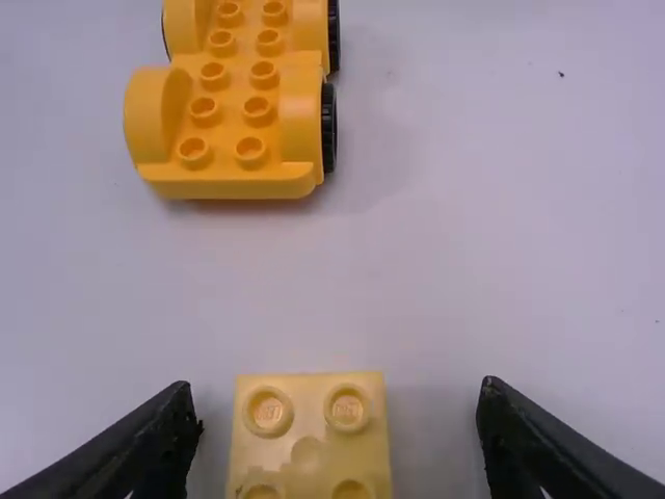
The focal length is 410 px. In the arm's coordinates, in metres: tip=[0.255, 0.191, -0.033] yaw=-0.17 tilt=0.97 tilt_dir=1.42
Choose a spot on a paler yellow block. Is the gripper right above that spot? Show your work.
Paler yellow block: at (310, 431)
Going straight down, the gripper lands at: (336, 403)
Gap right in the image ≈ -0.005 m
Gap up in the image ≈ -0.007 m
Image right, in the arm's axes = (cos(yaw), sin(yaw)) = (cos(-0.17), sin(-0.17)) = (0.986, -0.169)
Image up, in the arm's axes = (-sin(yaw), cos(yaw)) = (0.169, 0.986)
Move = gap right × image right + gap up × image up = -0.005 × (0.986, -0.169) + (-0.007) × (0.169, 0.986) = (-0.006, -0.006) m
Target = tip + move = (0.255, 0.191) + (-0.006, -0.006) = (0.249, 0.185) m
Distance to move = √((-0.006)² + (-0.006)²) = 0.008 m
Lined up (within 0.02 m)? 0.008 < 0.02, so yes
